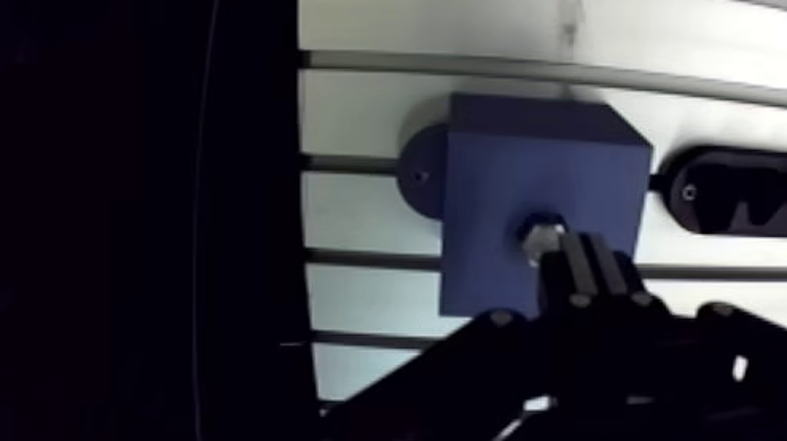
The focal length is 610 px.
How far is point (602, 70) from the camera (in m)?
0.282
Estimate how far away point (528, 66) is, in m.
0.280
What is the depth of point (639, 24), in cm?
26.6
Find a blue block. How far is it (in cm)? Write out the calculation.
Position in the image: (547, 155)
Endpoints: (445, 203), (639, 216)
Size in the image = √((639 − 445)² + (216 − 203)²) = 194 px
Physical size ≈ 7.2 cm
Distance from the camera = focal length × physical size / size in the image = 610 × 7.2 / 194 = 22.6 cm
